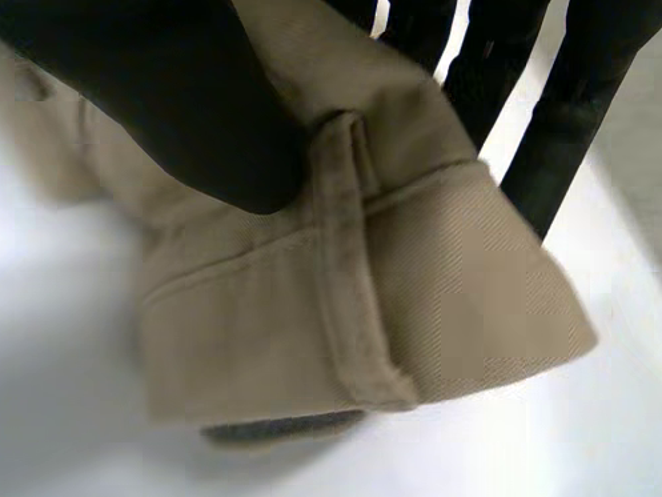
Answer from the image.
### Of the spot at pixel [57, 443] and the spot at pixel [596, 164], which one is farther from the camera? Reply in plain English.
Between the spot at pixel [596, 164] and the spot at pixel [57, 443], the greater distance from the camera belongs to the spot at pixel [596, 164].

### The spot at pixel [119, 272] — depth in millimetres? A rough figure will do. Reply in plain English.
By my estimate, the spot at pixel [119, 272] is 202 mm from the camera.

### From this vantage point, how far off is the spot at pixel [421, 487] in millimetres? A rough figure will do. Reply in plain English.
Along the camera's viewing axis, the spot at pixel [421, 487] is 248 mm out.

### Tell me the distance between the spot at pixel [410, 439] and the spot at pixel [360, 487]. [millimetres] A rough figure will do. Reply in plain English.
A straight line from the spot at pixel [410, 439] to the spot at pixel [360, 487] would be 41 mm long.

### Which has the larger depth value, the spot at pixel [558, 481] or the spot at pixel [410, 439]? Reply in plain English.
For the spot at pixel [558, 481] versus the spot at pixel [410, 439], the deeper object is the spot at pixel [558, 481].

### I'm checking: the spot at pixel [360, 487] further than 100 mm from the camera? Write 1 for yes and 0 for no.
1

